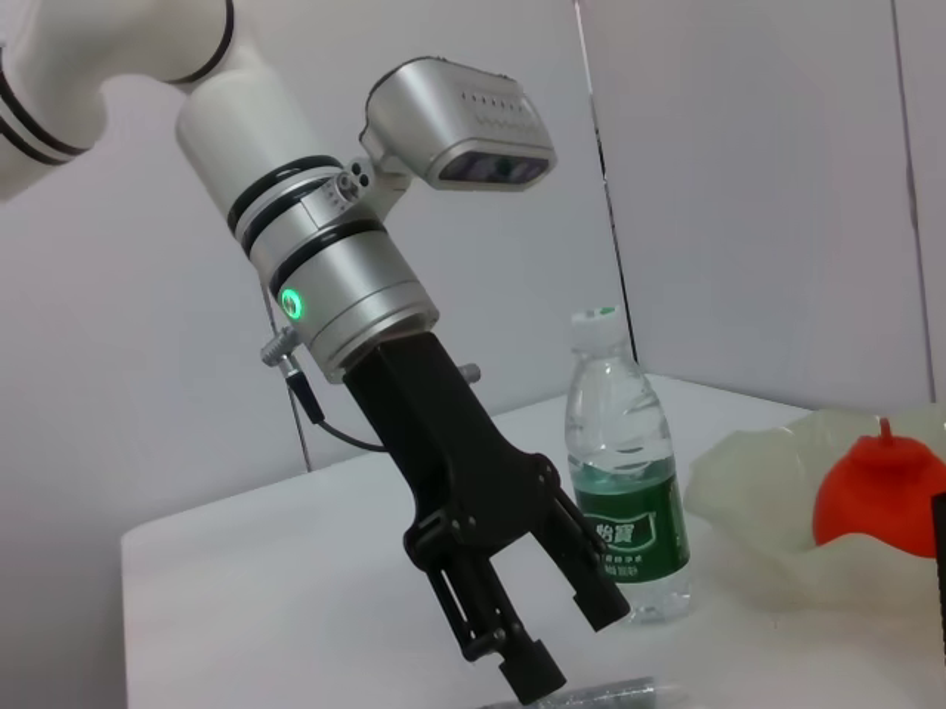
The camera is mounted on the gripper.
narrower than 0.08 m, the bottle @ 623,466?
Yep.

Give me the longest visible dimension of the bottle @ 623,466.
About 0.178 m.

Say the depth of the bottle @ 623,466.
About 0.487 m.

